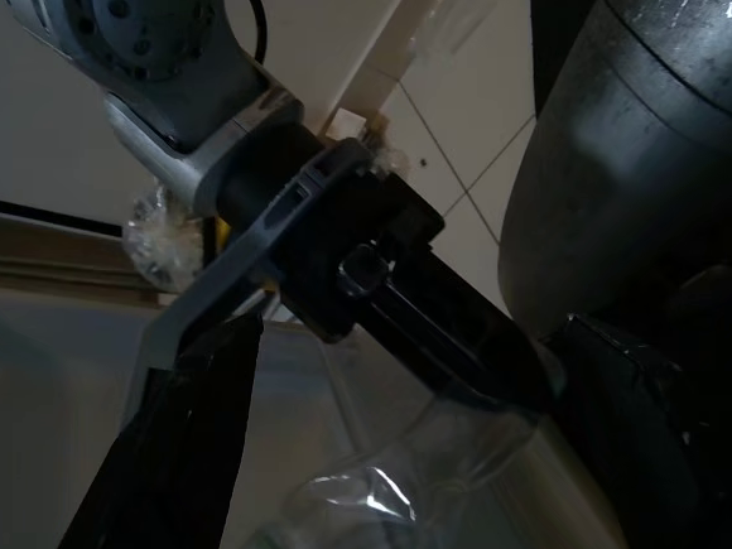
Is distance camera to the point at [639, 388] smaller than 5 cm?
No
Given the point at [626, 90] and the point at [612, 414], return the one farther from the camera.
point at [626, 90]
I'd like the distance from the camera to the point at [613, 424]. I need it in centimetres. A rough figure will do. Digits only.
8
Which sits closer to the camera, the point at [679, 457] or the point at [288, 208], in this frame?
point at [679, 457]
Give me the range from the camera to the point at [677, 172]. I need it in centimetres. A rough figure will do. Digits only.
21
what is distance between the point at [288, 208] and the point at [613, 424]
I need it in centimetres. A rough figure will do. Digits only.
11
